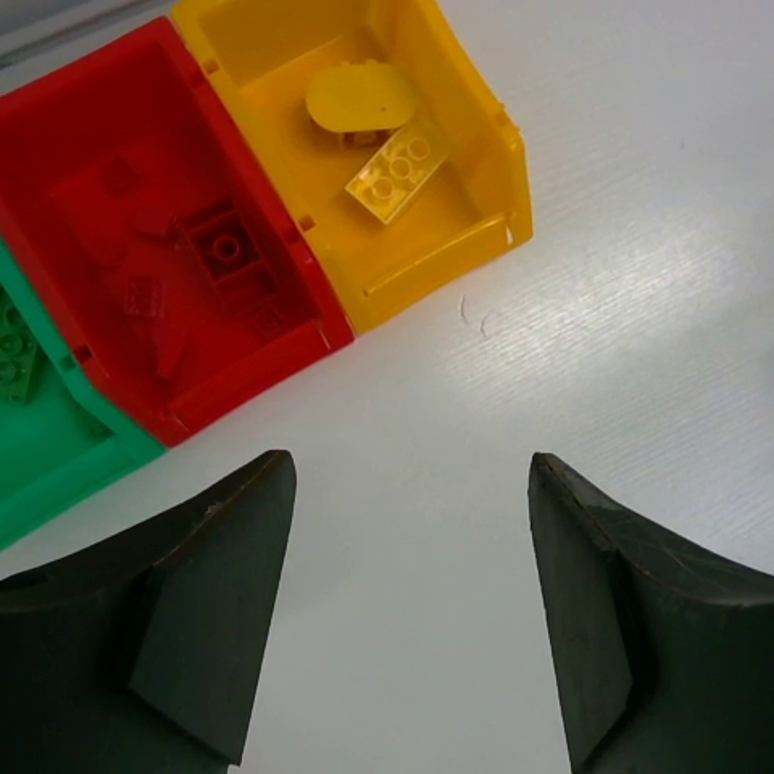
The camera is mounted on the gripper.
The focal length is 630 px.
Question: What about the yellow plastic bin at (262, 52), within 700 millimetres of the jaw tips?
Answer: yep

